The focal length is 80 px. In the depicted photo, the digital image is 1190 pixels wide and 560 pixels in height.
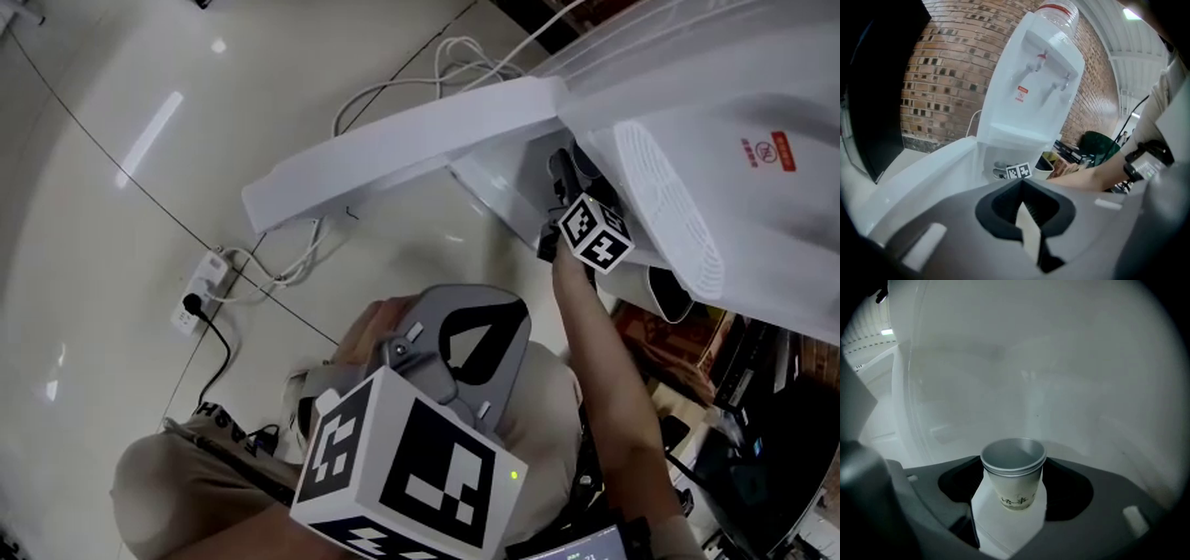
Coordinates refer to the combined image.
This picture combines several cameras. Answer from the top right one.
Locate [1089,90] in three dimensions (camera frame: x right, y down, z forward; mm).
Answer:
(985, -687, 840)

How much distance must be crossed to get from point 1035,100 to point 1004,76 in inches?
4.87

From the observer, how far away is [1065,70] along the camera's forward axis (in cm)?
21.8

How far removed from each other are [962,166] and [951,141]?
0.473 meters

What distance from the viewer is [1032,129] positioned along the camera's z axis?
297 mm

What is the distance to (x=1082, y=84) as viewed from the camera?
0.766 meters

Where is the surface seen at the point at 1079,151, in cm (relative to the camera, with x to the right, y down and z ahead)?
(58.6, 12.1, 68.1)

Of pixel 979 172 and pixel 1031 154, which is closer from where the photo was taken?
pixel 979 172

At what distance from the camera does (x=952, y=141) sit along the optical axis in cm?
53.5

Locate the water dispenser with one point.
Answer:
(1031,82)

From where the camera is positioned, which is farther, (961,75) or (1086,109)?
(1086,109)

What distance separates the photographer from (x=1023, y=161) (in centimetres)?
41.1

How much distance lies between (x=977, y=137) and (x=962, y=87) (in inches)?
18.19

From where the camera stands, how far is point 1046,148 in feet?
1.096

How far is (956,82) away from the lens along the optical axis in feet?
1.289

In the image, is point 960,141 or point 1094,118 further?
point 1094,118

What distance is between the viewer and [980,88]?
470 millimetres

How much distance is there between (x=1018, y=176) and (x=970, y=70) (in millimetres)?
669
